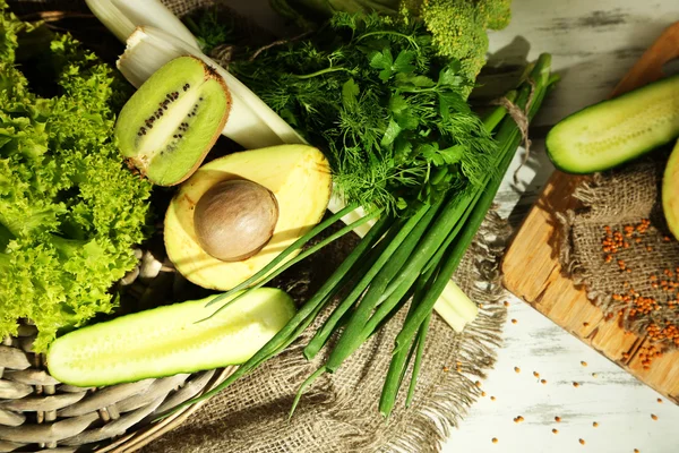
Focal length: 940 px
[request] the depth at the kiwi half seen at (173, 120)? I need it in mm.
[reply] 489 millimetres
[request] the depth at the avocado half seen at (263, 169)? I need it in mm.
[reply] 509 millimetres
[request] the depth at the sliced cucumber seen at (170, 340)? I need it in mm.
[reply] 517 millimetres
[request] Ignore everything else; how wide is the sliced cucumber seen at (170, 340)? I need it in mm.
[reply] 36 millimetres
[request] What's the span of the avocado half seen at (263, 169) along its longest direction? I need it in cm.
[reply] 10.0 centimetres
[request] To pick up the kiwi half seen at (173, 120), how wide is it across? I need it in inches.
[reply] 1.9 inches
